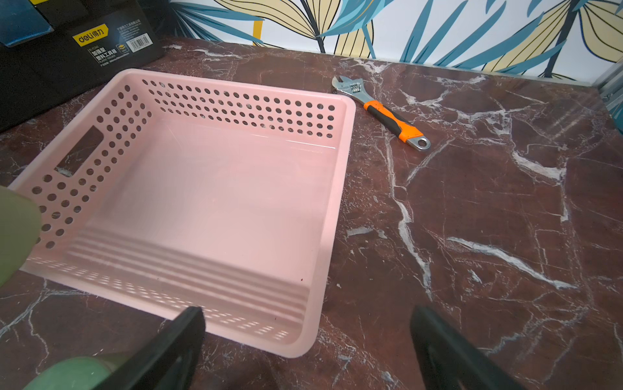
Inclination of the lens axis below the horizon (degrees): 61
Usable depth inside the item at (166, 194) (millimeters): 82
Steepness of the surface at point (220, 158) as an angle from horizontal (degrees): 2
